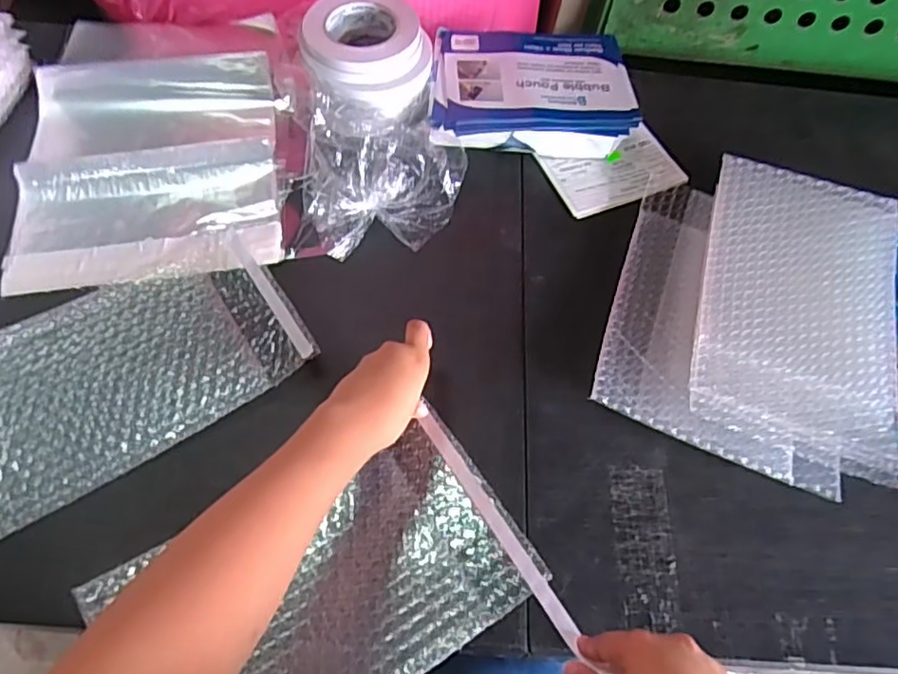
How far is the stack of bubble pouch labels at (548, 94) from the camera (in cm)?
72.5
